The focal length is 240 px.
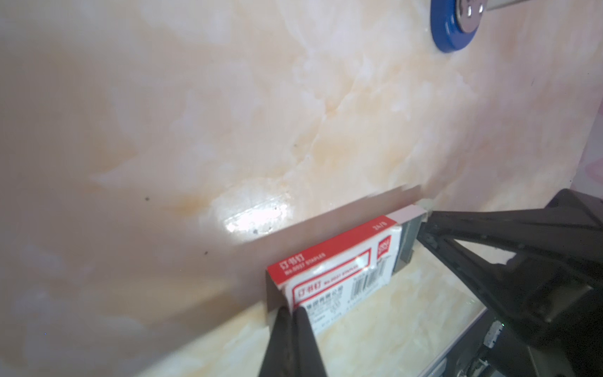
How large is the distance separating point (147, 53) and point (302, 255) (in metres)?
0.083

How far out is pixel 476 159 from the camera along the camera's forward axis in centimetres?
19.2

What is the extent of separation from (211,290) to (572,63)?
1.274ft

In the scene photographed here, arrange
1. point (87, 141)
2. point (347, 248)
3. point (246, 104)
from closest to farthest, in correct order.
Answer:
point (87, 141) → point (246, 104) → point (347, 248)

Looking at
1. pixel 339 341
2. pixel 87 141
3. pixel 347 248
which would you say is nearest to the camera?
pixel 87 141

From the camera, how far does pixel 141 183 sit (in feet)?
0.224

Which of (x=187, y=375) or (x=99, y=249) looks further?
(x=187, y=375)

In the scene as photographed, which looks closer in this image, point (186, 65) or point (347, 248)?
point (186, 65)

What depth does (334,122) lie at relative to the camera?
103mm

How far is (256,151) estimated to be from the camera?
0.086 m

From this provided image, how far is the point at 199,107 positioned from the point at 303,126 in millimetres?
40

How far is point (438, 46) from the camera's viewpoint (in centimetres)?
12.7

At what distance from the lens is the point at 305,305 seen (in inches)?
3.83

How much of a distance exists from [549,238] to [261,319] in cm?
14.5

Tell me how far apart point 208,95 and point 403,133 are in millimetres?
103

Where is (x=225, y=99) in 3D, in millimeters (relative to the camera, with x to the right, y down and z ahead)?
(-25, -27, 75)

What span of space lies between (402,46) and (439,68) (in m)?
0.035

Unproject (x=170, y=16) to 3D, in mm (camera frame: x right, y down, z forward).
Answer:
(-35, -43, 62)

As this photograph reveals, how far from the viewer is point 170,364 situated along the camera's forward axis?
9.0 centimetres

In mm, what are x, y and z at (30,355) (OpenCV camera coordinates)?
(-76, 44, 64)

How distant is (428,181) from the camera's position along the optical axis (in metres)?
0.160

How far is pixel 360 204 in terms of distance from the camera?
0.127 metres

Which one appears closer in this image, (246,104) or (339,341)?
(246,104)
